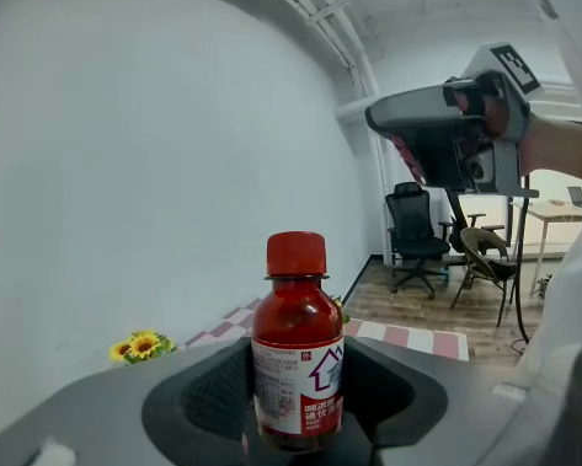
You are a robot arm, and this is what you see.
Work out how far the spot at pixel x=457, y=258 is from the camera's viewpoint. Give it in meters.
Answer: 2.003 meters
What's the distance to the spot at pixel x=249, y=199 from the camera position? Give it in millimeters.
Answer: 910 millimeters
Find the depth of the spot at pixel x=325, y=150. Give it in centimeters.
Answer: 167.8 centimeters
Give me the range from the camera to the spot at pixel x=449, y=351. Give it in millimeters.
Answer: 308 millimeters
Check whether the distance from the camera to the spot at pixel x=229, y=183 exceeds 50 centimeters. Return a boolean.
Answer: true
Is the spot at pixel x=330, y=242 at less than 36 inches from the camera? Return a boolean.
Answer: false
